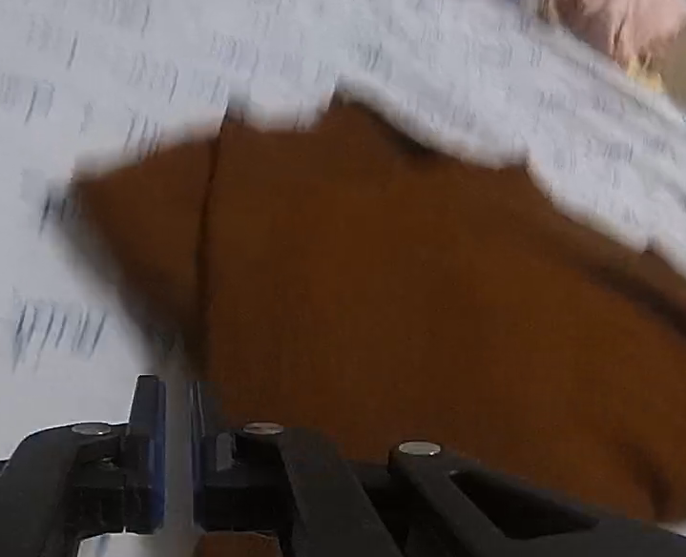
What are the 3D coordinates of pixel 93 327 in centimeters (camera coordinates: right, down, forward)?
(-8.2, 1.7, 22.6)

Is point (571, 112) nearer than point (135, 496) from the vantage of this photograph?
No

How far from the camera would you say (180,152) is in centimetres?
31.9

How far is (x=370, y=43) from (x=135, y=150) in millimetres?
336

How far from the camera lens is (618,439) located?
0.31 meters

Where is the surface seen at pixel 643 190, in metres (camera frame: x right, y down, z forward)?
(0.290, -0.076, 0.635)

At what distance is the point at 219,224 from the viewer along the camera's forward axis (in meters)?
0.28

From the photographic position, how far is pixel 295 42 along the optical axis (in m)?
0.51

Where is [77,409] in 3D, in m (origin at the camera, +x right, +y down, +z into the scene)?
(-0.077, 0.040, 0.199)

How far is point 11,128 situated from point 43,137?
1.5 centimetres

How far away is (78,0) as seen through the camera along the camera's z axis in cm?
38.9

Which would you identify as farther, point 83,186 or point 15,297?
point 83,186

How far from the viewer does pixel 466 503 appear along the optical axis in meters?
0.08

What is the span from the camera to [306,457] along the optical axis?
0.10m

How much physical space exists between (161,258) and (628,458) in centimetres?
22.5

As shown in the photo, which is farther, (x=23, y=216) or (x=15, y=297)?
(x=23, y=216)

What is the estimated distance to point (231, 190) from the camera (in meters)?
0.31

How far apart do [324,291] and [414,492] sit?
197 millimetres

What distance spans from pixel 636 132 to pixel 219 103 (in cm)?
56.1

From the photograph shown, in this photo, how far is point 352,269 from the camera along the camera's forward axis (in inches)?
12.15

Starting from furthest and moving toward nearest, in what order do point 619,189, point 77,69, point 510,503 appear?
point 619,189
point 77,69
point 510,503

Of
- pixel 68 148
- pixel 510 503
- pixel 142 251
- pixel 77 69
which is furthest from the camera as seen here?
pixel 77 69

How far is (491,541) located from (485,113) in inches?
21.61
